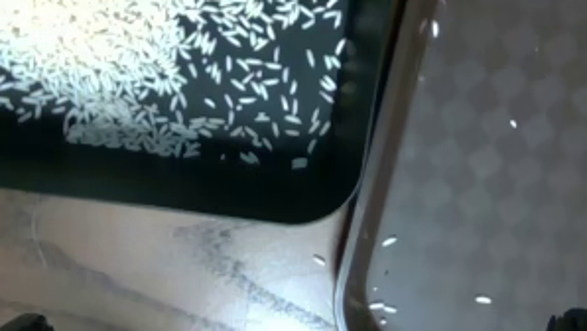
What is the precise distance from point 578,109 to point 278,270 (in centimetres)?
14.5

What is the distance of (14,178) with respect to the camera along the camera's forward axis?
238 millimetres

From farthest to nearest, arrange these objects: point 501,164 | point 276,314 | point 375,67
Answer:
point 276,314
point 501,164
point 375,67

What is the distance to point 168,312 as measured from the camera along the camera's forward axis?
28.9 centimetres

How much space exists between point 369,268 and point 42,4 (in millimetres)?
174

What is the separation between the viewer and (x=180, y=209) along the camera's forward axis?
233 millimetres

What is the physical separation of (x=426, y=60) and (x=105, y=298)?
0.172 metres

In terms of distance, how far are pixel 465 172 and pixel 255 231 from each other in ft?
0.306

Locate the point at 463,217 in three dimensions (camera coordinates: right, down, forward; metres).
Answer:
(0.073, 0.022, 0.277)

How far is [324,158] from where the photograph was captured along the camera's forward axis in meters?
0.266

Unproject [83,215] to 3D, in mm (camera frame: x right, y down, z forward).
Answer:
(-89, 21, 275)

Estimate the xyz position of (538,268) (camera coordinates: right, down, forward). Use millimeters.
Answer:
(108, 45, 284)

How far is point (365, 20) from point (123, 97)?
102mm

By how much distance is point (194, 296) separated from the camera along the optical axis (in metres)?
0.287

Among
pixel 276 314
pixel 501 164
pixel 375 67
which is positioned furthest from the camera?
pixel 276 314

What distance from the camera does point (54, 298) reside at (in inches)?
11.24

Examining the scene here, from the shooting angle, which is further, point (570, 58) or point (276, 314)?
point (276, 314)

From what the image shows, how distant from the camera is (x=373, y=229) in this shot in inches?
10.91

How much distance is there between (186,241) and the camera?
0.919ft

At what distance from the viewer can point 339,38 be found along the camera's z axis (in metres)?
0.254

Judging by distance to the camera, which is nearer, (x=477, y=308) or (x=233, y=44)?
(x=233, y=44)
